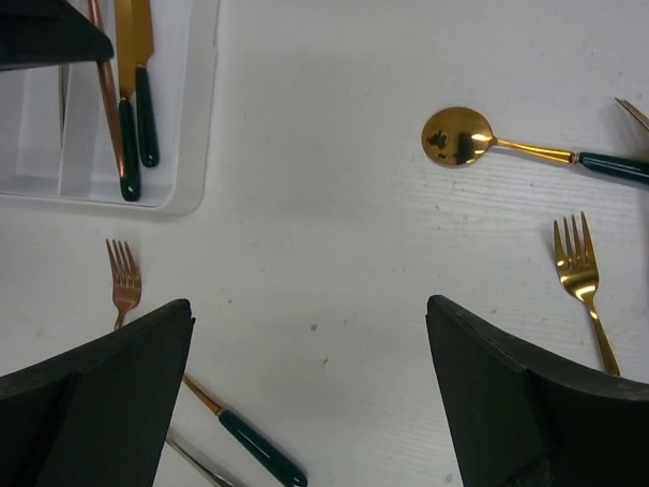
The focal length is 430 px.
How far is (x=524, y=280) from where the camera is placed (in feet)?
0.951

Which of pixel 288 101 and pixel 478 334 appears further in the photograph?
pixel 288 101

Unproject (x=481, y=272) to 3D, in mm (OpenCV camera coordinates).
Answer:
(110, 21, 296)

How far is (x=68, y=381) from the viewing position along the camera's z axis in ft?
0.258

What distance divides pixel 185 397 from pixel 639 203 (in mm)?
361

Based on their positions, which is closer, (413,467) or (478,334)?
(478,334)

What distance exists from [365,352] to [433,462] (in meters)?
0.092

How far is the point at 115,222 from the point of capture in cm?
35.8

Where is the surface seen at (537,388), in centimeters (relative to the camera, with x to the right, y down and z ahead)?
(3.7, 2.5, 7.2)

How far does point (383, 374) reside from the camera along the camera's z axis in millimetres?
308

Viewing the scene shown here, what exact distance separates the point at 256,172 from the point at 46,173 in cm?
19.3

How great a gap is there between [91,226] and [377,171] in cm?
24.8

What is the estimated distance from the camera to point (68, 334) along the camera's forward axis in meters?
0.365

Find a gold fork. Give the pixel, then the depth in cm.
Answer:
(580, 261), 28.0 cm

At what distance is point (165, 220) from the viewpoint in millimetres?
348

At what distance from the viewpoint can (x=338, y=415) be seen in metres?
0.315

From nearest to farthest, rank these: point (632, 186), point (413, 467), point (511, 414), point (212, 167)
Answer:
point (511, 414) → point (632, 186) → point (413, 467) → point (212, 167)

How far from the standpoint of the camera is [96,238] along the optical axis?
0.361 m
